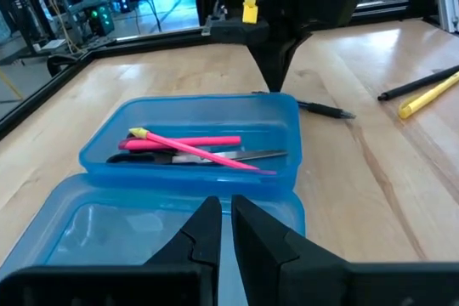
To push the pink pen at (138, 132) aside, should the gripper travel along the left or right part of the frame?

left

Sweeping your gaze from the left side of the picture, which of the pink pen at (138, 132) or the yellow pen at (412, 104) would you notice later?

the yellow pen

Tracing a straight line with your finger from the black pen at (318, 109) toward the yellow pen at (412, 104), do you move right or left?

right

